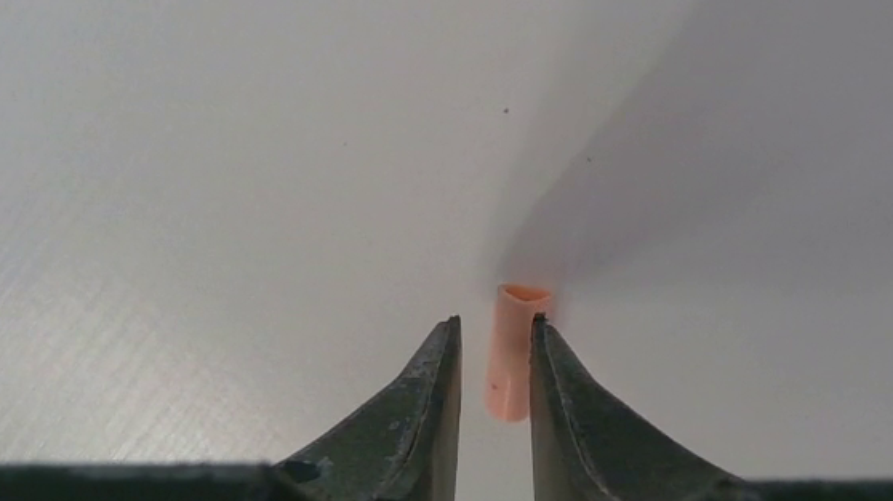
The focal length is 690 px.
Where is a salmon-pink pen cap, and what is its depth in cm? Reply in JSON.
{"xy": [524, 301], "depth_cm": 15.9}
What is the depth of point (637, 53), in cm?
14.7
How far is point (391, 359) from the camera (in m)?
0.167
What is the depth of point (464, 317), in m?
0.164
